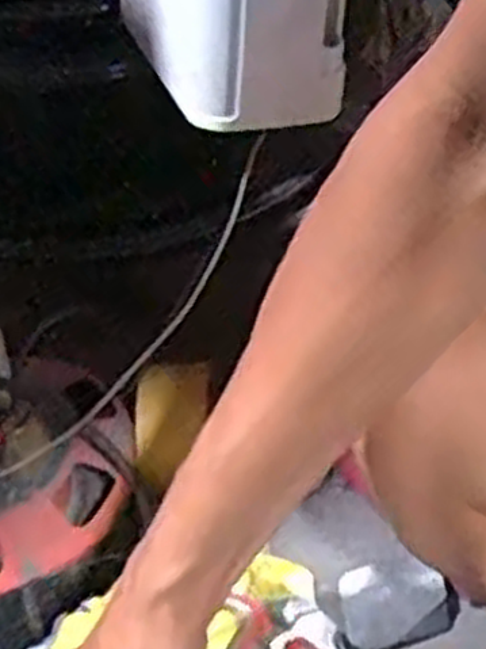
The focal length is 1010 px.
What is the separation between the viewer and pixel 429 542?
497 mm

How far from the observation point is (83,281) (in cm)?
102.4

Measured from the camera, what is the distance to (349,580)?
694mm

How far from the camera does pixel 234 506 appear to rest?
43.2 centimetres

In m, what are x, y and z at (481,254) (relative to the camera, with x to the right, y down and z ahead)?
(0.094, -0.028, 0.393)

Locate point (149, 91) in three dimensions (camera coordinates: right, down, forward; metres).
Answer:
(-0.088, -0.220, 0.930)

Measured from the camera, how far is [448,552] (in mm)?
494

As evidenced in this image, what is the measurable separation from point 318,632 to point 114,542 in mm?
140

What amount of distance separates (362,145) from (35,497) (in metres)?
0.373

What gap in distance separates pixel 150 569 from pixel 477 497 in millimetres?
151

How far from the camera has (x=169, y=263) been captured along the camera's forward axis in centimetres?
104.6

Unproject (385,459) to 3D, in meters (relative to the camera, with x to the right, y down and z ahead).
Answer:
(0.068, 0.064, 0.492)

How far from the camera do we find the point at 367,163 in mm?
396

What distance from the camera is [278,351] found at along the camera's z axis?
415mm

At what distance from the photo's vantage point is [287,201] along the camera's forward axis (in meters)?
1.035

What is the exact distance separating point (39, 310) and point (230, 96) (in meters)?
0.505
